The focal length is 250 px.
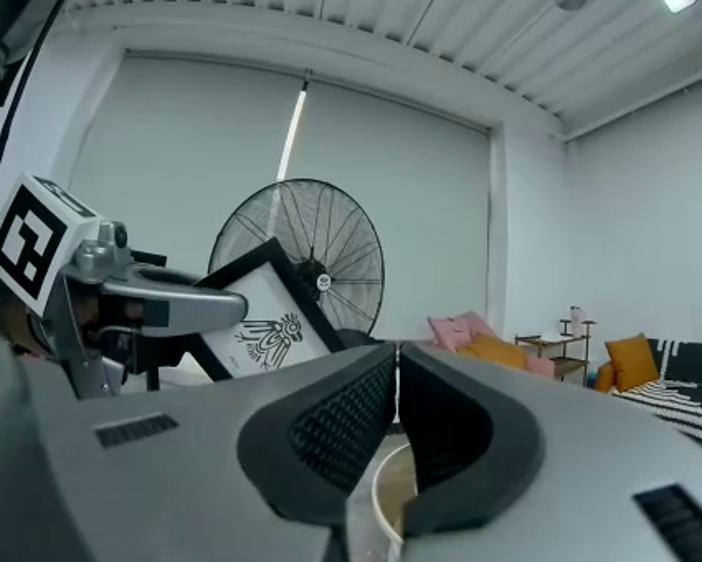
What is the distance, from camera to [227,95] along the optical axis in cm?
147.9

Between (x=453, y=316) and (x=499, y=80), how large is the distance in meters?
2.103

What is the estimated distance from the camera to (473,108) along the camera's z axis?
1613 millimetres

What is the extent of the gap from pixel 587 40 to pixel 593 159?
1211mm

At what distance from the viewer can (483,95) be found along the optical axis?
59.55 inches

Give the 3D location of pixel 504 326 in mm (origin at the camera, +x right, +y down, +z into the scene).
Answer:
(1129, 386, 1666)

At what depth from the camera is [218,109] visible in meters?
1.481

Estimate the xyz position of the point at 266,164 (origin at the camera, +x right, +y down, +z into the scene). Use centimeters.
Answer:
(-59.9, -76.3, 156.9)

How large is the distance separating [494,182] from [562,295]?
48.21 inches

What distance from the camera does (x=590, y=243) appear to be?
1.660 metres

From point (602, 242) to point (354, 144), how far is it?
2.372 metres

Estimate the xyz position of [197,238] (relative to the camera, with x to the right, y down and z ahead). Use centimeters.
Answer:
(-100.3, -23.5, 153.2)

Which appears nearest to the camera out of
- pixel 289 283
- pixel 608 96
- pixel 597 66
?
pixel 289 283

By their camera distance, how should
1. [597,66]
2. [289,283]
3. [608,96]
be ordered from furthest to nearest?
[608,96] > [597,66] > [289,283]

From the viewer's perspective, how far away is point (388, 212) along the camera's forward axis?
1704 millimetres

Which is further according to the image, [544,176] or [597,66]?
[544,176]

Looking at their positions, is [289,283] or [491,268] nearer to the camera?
[289,283]

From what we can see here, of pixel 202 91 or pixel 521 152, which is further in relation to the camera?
pixel 521 152

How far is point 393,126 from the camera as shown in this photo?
1686mm

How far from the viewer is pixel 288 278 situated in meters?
0.212

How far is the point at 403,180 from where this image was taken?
5.620 feet

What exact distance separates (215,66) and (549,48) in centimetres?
262.4

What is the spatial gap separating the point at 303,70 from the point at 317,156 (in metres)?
0.775
